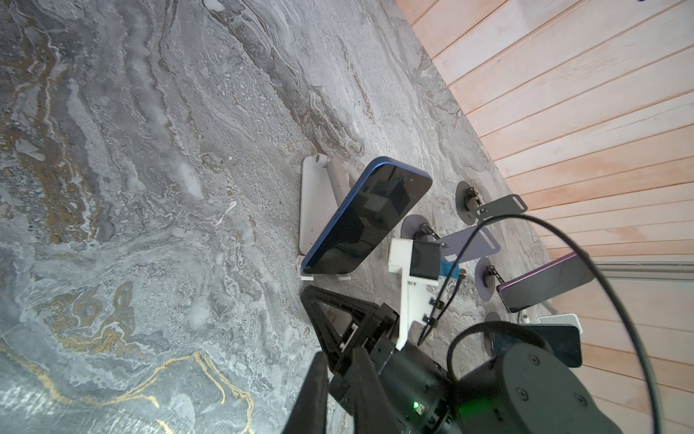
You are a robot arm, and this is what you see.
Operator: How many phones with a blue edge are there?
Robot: Just one.
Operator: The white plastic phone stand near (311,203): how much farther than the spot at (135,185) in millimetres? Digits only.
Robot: 92
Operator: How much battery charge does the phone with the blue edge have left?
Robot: I can't tell its battery level from the photo.
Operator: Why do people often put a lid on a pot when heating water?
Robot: A lid keeps heat and steam in, so the water boils sooner.
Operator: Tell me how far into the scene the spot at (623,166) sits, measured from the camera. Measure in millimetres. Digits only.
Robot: 514
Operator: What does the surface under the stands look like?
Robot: It is a grey, marble-like surface with swirling veins and some gold streaks.
